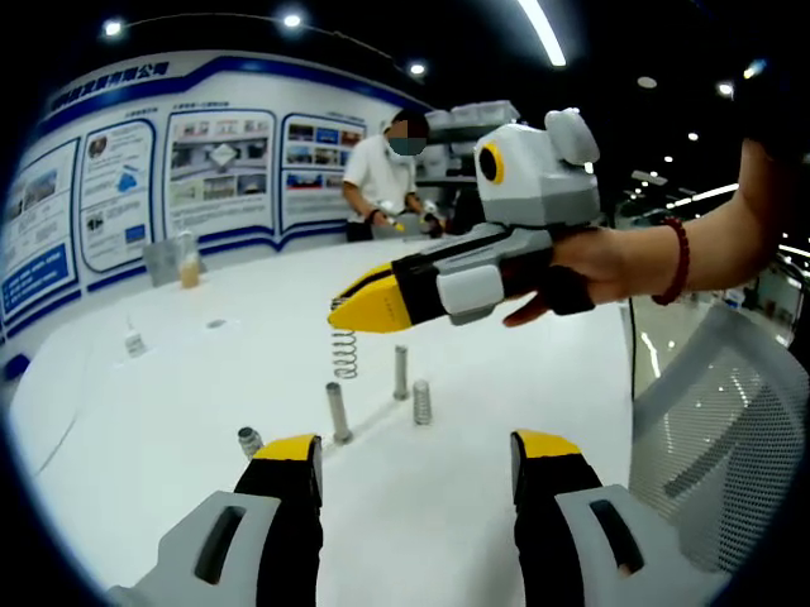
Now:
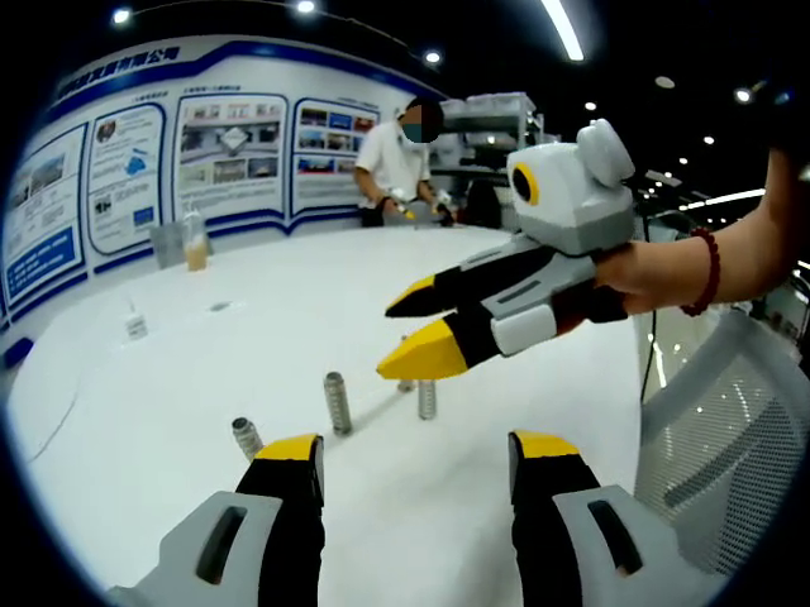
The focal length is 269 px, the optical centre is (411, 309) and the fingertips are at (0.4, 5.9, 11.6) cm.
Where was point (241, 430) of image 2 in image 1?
[246, 439]
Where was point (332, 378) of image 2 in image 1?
[330, 388]
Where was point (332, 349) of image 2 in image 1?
[327, 362]
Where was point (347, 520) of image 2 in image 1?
[347, 524]
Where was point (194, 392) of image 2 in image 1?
[195, 406]
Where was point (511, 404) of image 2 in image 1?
[508, 407]
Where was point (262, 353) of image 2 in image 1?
[260, 367]
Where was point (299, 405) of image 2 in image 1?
[298, 414]
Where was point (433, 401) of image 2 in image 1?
[428, 407]
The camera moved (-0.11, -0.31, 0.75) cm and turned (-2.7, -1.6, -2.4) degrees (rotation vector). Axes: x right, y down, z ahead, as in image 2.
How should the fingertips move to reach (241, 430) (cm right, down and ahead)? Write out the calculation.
Same point in image 1: (246, 439)
Lens distortion: too large to triangulate
Depth ≈ 12.2 cm
Right of the camera ≈ -9.9 cm
Down from the camera ≈ 7.1 cm
From the fingertips = (right, down, depth) − fingertips = (-9.9, 7.1, 12.2) − (0.4, 5.9, 11.6) = (-10.3, 1.2, 0.6) cm
Is that point where the fingertips would close? no
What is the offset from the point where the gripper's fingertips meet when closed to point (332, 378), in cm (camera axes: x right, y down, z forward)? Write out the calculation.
Same point in image 1: (330, 388)
Lens distortion: small
Without the rotation = (330, 388) rotated by (2.7, 1.6, 2.4) degrees = (336, 371)
Parallax in y = 371 − 378 = -7 px, too small to triangulate
Depth ≈ 17.6 cm
Right of the camera ≈ -5.5 cm
Down from the camera ≈ 4.8 cm
From the fingertips = (right, down, depth) − fingertips = (-5.5, 4.8, 17.6) − (0.4, 5.9, 11.6) = (-5.9, -1.1, 6.0) cm
Is that point where the fingertips would close? no
